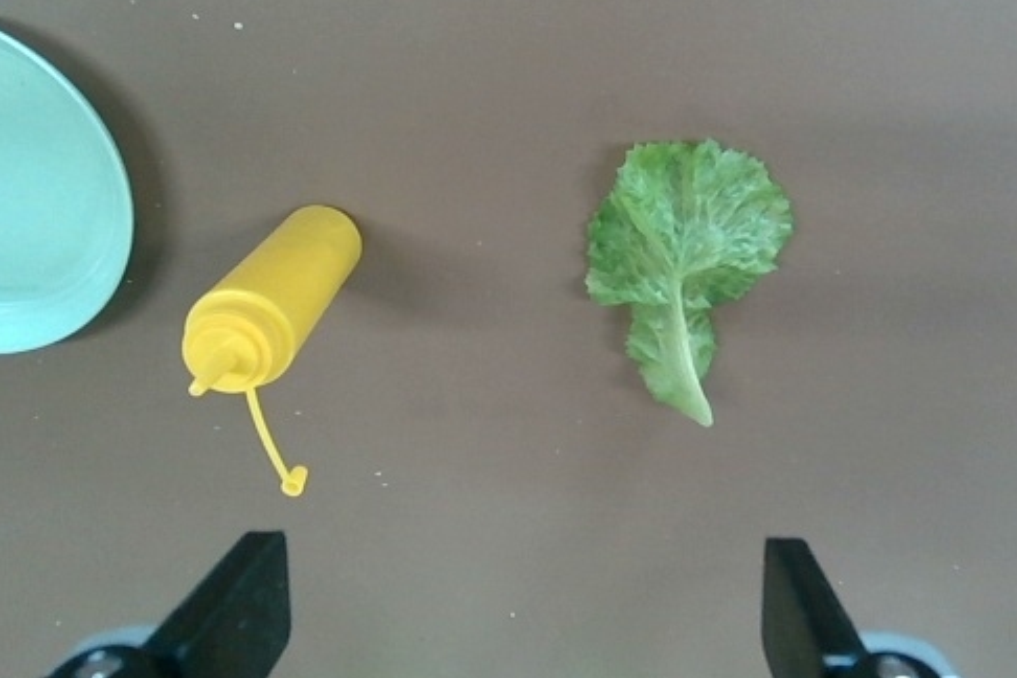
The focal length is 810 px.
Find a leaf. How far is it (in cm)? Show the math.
Position in the image: (687, 247)
Edge pixels: (634, 363), (724, 147)
Span in the image = sqrt((724 - 634)^2 + (363 - 147)^2) = 234 px
Actual span ≈ 14.0 cm
Distance from the camera = focal length * actual span / span in the image = 810 * 14.0 / 234 = 48.5 cm
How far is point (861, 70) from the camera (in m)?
0.45
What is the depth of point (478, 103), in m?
0.46
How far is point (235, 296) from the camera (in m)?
0.34
